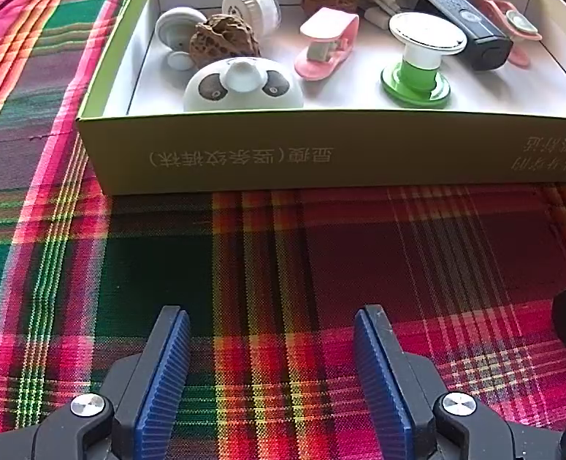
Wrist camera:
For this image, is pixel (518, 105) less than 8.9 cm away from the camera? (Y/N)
N.

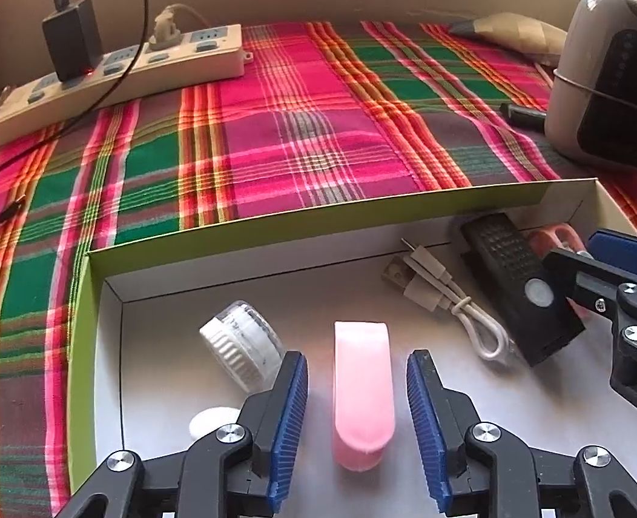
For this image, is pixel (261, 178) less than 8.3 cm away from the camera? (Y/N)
N.

